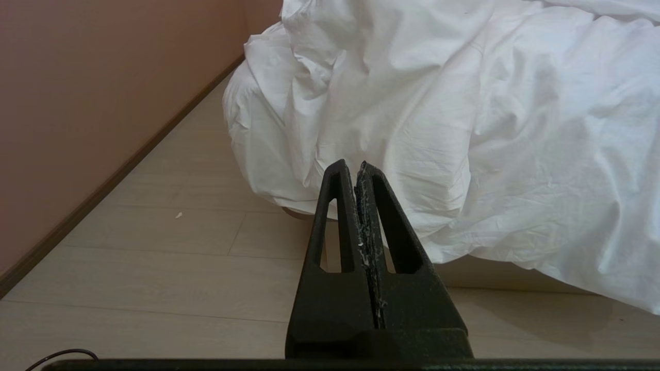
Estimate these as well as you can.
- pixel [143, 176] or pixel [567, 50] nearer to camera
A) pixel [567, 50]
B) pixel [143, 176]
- A
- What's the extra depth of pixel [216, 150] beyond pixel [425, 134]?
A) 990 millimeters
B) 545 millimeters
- A
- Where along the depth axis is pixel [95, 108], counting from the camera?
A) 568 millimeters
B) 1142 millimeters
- B
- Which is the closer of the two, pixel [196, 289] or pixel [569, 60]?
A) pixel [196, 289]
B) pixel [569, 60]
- B
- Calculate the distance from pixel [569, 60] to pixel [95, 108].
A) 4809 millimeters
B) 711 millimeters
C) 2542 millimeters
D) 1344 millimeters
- D
